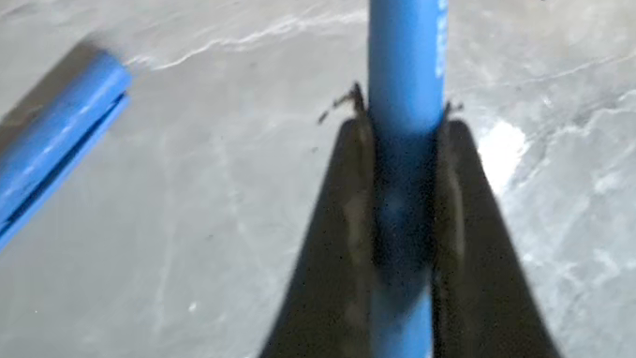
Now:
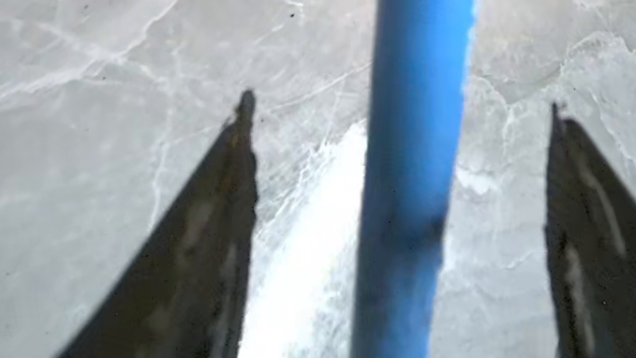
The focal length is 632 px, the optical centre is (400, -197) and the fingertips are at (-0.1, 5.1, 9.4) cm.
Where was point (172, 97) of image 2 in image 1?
[447, 52]
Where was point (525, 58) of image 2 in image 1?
out of view
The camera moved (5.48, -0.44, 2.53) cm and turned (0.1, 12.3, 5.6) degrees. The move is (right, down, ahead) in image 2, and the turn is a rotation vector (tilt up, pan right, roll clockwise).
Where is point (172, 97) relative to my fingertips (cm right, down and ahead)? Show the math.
Same point in image 1: (447, 52)
Lens distortion: small
Corrected for the turn = (447, 52) rotated by (-0.1, -12.3, -5.6) degrees = (335, 55)
Parallax in x = 335 - 172 = 163 px
Pixels from centre = 335 - 400 = -65 px
Depth = (focal length · move right - pixels from centre · move ahead) / parallax = (632 · 5.48 - (-65) · 2.53) / 163 = (3463.36 - (-164.45)) / 163 = 3627.81 / 163 = 22.3 cm
Right of the camera ≈ -8.0 cm
Down from the camera ≈ 9.7 cm
Offset = (right, down, depth) - fingertips = (-8.0, 9.7, 22.3) - (-0.1, 5.1, 9.4) = (-7.9, 4.6, 12.9) cm
Would the fingertips close on that exact spot? no
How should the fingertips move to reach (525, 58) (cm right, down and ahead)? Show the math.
Same point in image 1: out of view, so can't triangulate
Depth by eye ≈ 32.6 cm
Right of the camera ≈ 6.5 cm
Down from the camera ≈ 12.3 cm
Offset = (right, down, depth) - fingertips = (6.5, 12.3, 32.6) - (-0.1, 5.1, 9.4) = (6.6, 7.2, 23.2) cm
Would the fingertips close on that exact spot? no
